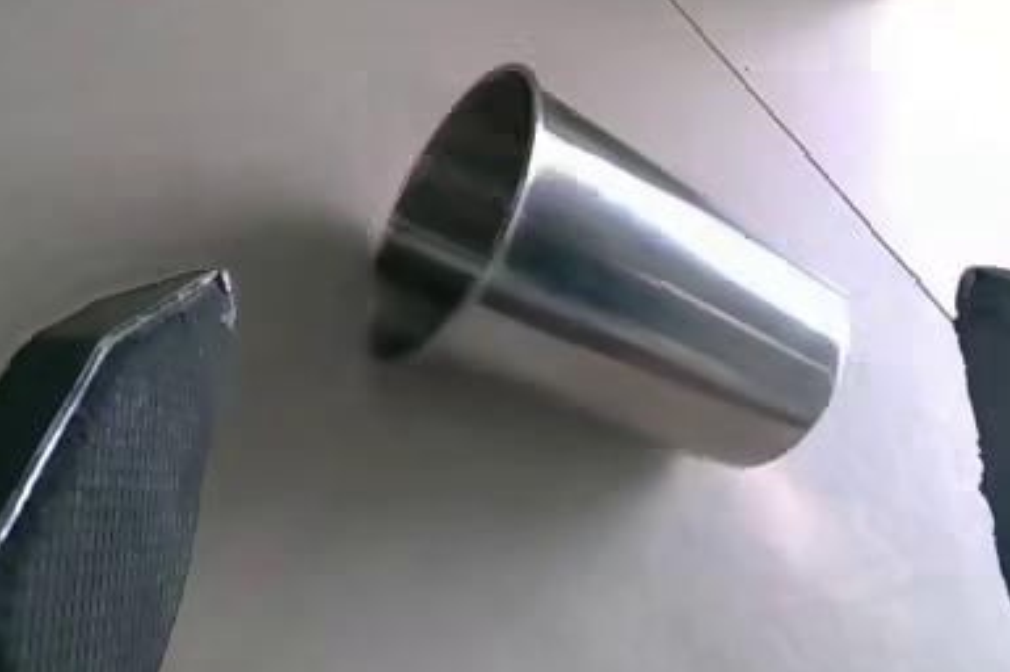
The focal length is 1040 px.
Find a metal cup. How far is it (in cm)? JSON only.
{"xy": [604, 276], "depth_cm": 17.0}
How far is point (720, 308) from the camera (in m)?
0.18
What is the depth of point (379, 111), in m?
0.23
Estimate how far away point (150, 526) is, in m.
0.08
